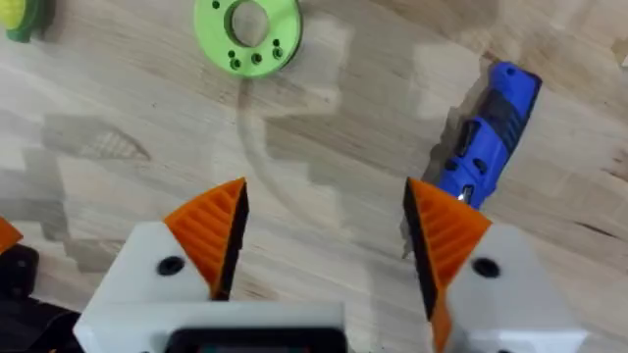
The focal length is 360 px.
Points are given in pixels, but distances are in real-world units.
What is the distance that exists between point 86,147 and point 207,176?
0.399 feet

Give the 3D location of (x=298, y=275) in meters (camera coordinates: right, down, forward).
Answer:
(-0.023, 0.120, 0.413)

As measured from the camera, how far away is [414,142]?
35.6 cm

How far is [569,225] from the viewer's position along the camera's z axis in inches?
15.29

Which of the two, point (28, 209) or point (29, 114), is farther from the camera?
point (28, 209)

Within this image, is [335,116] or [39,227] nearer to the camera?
[335,116]

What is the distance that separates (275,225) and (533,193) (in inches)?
10.80

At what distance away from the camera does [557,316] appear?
0.326 feet

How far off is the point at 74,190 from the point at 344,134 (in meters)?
0.289

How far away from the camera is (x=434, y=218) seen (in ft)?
0.481

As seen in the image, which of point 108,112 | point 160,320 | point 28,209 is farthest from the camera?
point 28,209

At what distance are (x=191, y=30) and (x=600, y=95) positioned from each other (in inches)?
15.08

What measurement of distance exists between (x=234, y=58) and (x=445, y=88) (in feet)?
0.641

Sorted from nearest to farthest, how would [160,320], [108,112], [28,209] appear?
[160,320], [108,112], [28,209]

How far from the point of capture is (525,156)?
1.184 feet

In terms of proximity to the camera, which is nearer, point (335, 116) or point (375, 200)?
point (335, 116)

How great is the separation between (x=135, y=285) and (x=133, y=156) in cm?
29.1

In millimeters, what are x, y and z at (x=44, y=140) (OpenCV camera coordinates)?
(-272, -30, 357)

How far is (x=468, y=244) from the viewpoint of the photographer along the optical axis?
131 mm

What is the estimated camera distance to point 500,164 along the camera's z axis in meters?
0.326

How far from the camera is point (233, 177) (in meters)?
0.370

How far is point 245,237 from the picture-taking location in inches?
15.60

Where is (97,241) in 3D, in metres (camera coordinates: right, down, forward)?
(-0.246, 0.079, 0.399)
